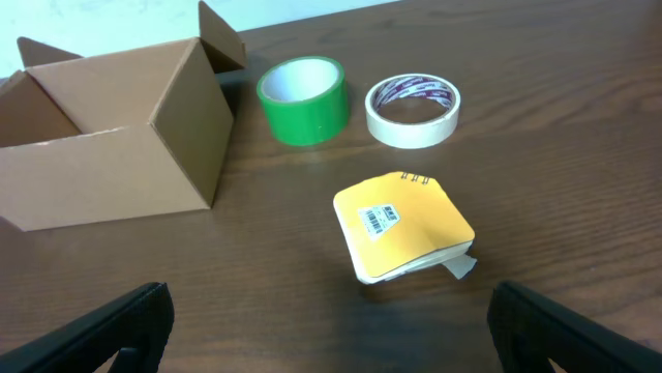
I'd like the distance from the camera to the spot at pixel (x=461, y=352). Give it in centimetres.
19.5 centimetres.
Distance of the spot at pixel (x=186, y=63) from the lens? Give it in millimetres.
286 millimetres.
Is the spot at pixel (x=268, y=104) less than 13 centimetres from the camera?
No.
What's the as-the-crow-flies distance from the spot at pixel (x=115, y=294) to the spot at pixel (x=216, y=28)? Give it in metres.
0.280 metres.
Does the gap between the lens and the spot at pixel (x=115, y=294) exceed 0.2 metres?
Yes.
